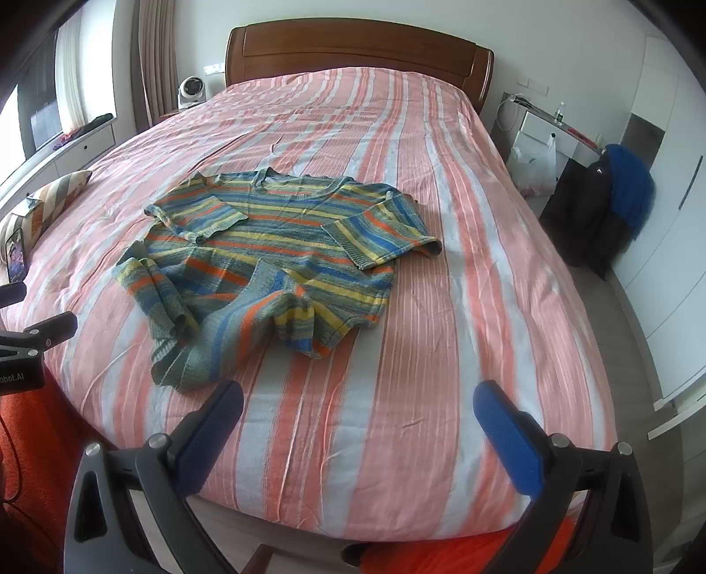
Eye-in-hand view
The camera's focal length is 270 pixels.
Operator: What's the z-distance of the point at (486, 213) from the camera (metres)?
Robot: 0.443 m
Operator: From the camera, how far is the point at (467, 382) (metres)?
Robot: 0.246 m
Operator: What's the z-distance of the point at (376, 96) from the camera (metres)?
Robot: 1.091 m
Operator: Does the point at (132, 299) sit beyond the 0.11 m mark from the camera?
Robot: yes
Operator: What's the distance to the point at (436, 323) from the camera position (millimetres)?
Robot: 287 mm
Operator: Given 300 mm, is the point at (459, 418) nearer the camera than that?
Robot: yes
